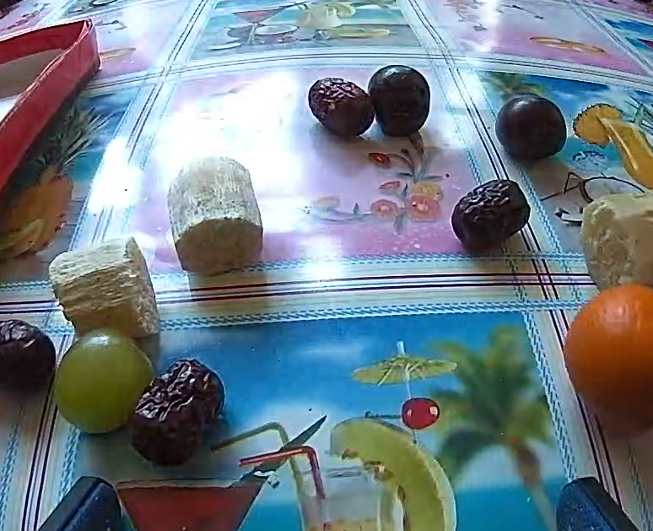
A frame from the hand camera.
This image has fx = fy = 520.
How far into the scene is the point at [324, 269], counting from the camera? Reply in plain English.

About 153 millimeters from the camera.

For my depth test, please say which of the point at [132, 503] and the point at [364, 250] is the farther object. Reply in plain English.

My answer is the point at [364, 250].

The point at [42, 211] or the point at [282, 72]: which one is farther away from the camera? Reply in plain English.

Probably the point at [282, 72].

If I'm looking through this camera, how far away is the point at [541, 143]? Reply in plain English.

Roughly 182 millimeters from the viewpoint.

